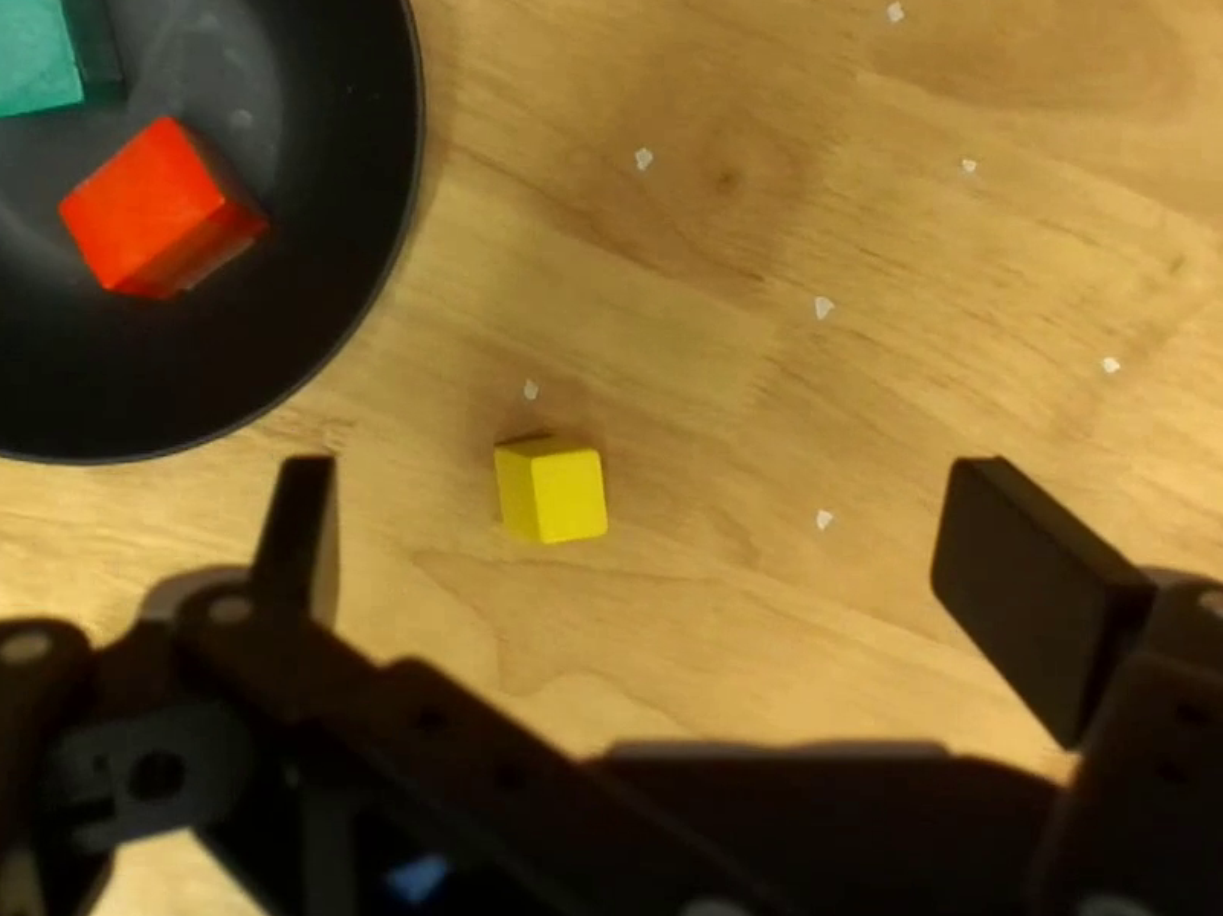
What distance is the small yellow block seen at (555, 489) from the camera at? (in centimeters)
That's 33.4 centimeters.
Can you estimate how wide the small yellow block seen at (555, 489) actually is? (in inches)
My estimate is 1.3 inches.
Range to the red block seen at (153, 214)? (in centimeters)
About 28.7 centimeters from the camera.
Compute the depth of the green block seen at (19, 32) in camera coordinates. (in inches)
10.7 inches.
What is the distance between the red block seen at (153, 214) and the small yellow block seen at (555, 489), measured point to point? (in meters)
It's about 0.139 meters.
